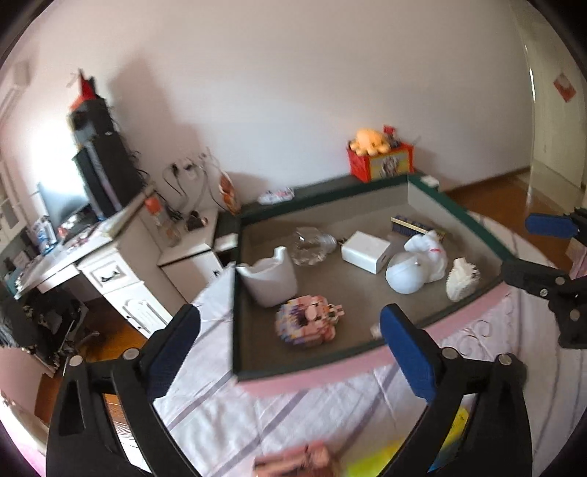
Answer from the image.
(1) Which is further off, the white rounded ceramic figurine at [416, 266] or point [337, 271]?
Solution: point [337, 271]
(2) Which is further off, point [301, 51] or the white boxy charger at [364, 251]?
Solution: point [301, 51]
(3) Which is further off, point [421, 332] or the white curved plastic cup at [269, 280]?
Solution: white curved plastic cup at [269, 280]
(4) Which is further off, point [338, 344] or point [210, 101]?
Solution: point [210, 101]
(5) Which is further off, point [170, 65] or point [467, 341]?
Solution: point [170, 65]
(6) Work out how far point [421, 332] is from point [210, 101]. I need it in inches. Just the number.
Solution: 47.5
